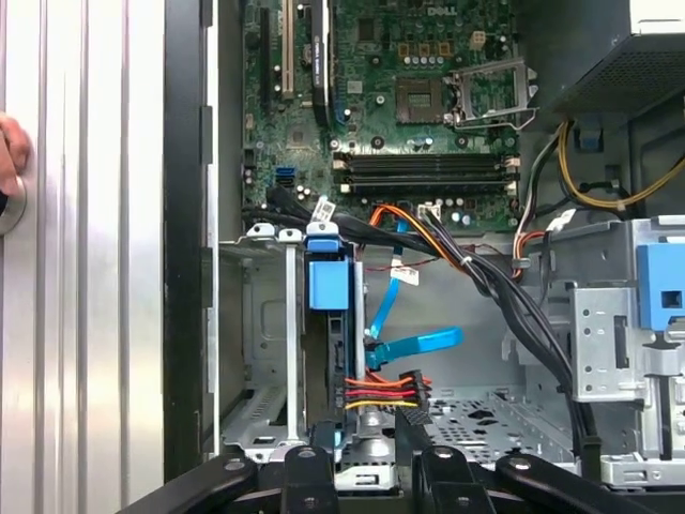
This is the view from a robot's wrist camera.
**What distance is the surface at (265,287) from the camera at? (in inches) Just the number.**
15.3

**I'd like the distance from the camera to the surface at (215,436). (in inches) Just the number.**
8.7

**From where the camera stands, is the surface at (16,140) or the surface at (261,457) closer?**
surface at (261,457)

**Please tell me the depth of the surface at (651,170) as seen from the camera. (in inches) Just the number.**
14.1

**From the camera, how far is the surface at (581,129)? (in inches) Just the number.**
15.1

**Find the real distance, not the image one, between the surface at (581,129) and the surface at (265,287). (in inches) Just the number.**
12.7

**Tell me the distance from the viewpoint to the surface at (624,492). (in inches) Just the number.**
8.6

